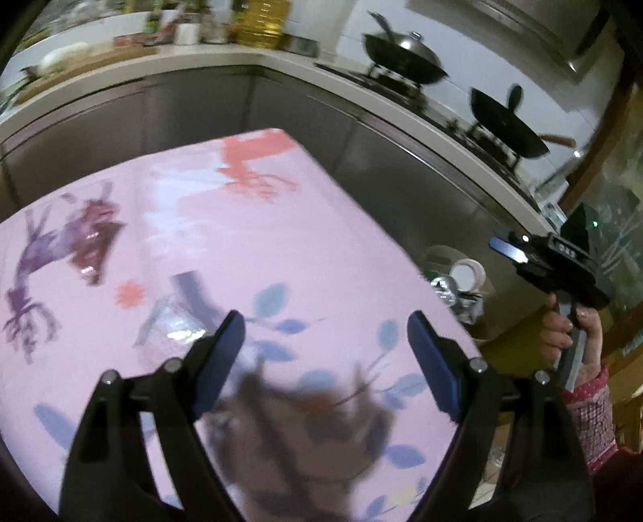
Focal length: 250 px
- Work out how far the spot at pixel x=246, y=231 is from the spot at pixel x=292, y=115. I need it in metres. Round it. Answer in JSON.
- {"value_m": 0.53}
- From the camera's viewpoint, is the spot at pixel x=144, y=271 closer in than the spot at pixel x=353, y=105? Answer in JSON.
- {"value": true}
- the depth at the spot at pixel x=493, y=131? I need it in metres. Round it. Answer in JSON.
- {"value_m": 0.54}
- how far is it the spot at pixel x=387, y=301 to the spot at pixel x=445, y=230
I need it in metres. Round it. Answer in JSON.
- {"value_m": 0.41}
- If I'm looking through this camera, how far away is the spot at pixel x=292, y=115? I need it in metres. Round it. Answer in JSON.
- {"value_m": 0.64}
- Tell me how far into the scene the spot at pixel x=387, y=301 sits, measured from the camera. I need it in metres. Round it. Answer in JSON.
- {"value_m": 0.28}
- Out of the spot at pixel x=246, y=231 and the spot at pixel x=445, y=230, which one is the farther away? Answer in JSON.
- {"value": "spot at pixel x=445, y=230"}
